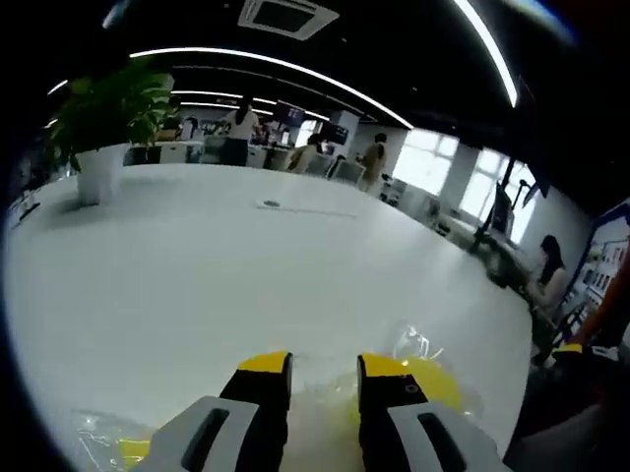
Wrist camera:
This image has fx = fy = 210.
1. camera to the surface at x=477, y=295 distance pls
374 mm
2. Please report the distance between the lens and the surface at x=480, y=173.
3419 mm
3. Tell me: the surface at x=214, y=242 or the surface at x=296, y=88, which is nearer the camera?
the surface at x=214, y=242
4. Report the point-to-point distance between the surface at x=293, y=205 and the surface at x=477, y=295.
499 mm
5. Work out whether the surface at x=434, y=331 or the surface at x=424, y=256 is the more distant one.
the surface at x=424, y=256
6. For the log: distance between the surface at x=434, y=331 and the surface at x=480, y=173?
5017 mm
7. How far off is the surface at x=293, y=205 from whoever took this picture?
515 mm
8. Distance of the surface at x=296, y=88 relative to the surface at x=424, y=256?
5999 mm
